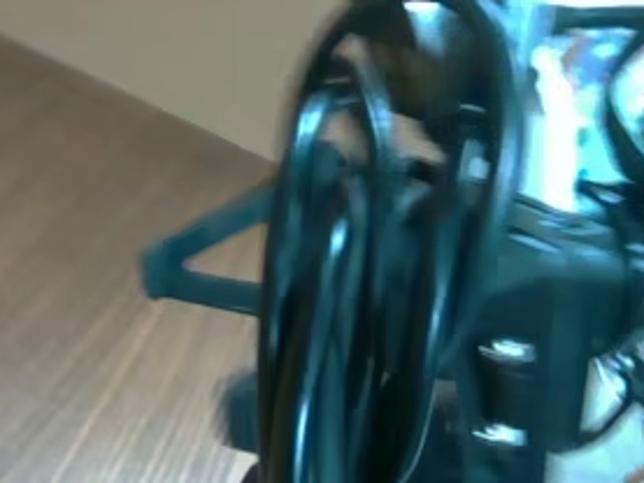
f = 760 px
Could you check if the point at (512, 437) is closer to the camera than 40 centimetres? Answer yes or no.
yes

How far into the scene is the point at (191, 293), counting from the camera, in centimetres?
25.8 centimetres

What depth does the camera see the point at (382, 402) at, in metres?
0.088 metres

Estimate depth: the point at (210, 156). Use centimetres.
86.2 centimetres

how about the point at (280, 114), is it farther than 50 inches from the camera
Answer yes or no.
no

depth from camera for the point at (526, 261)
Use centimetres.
17.2 centimetres

